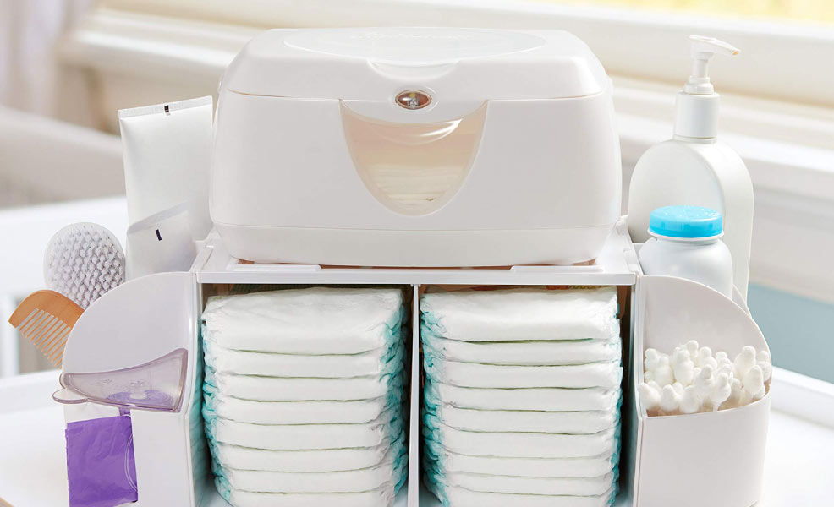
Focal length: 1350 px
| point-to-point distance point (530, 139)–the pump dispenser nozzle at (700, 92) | 144 mm. |
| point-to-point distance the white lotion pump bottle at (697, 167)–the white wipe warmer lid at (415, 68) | 194 mm. |
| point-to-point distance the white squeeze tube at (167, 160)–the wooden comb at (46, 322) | 124 mm. |
